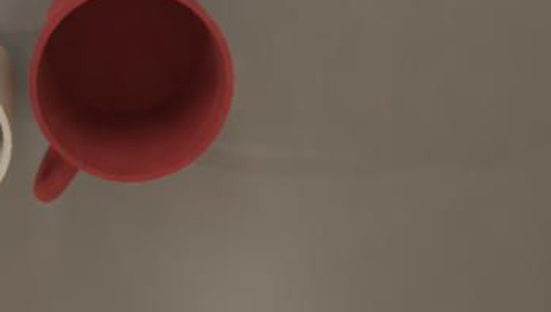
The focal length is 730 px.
Looking at this photo, what's the depth of the mug at (125, 76)?
About 0.392 meters from the camera.
Does the spot at pixel (100, 116) lie farther from the camera than the spot at pixel (396, 125)?
nope
Say the depth of the spot at pixel (339, 0).
I'd estimate 0.410 meters.
Camera-to-spot at pixel (502, 132) range?
Approximately 0.460 meters.
